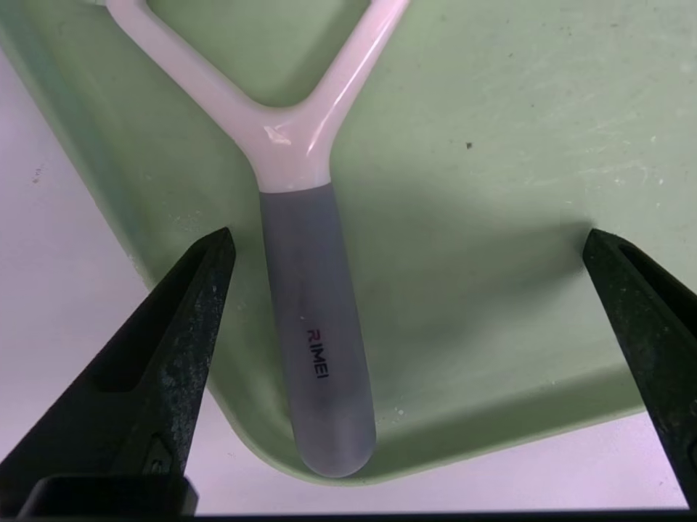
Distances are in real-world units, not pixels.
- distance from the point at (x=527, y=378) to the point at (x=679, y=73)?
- 90 mm
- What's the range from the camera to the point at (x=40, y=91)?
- 113 mm
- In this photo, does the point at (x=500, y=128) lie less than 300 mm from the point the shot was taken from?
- yes
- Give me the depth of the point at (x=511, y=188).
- 118 mm
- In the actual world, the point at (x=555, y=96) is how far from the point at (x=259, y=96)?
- 71 mm
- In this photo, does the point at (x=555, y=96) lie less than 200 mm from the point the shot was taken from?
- yes
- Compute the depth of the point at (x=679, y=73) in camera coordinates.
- 105 mm
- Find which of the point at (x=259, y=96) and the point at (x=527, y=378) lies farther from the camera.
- the point at (x=527, y=378)
